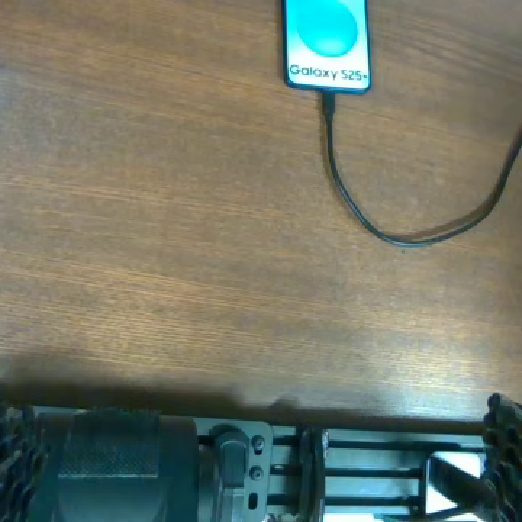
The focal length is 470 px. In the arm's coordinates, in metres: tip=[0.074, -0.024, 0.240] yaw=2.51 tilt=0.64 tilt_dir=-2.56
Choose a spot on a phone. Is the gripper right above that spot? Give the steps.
Phone: pixel (326, 23)
Where the gripper would land: (176, 355)
Error right in the picture ≈ 0.114 m
Error up in the picture ≈ 0.274 m
Picture right, in the arm's axes = (cos(yaw), sin(yaw)) = (cos(2.51), sin(2.51)) = (-0.807, 0.590)
Picture up, in the arm's axes = (-sin(yaw), cos(yaw)) = (-0.590, -0.807)
Move = error right × picture right + error up × picture up = 0.114 × (-0.807, 0.590) + 0.274 × (-0.590, -0.807) = (-0.254, -0.154) m
New position = tip + move = (0.074, -0.024) + (-0.254, -0.154) = (-0.180, -0.178) m
Length of the move = √((-0.254)² + (-0.154)²) = 0.297 m
Lined up (within 0.02 m)? 0.297 ≥ 0.02, so no
